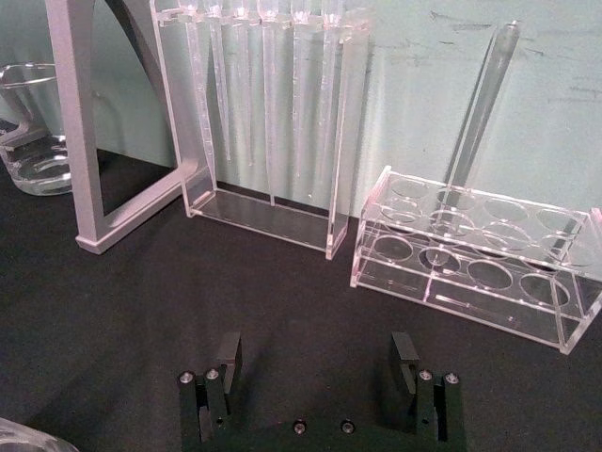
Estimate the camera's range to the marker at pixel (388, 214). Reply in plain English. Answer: I can't find the marker in this picture.
How far away from the viewer does the spot at pixel (425, 115) sit? Reply in plain English. Answer: I'd estimate 293 mm.
Find a black-covered bench and give the pixel. Answer: (141, 310)
